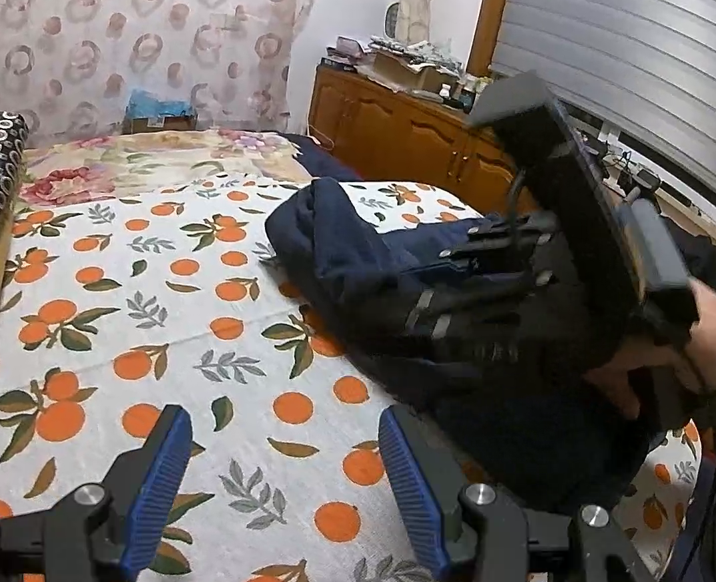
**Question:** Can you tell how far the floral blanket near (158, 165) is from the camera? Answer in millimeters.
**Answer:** 1056 mm

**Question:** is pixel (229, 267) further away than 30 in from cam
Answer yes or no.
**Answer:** no

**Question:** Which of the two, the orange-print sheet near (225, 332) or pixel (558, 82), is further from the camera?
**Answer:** pixel (558, 82)

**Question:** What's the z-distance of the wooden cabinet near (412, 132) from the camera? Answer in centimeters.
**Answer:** 169.3 cm

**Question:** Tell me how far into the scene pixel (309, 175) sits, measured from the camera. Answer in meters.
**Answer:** 1.221 m

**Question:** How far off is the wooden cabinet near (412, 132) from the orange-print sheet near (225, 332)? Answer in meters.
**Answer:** 1.653 m

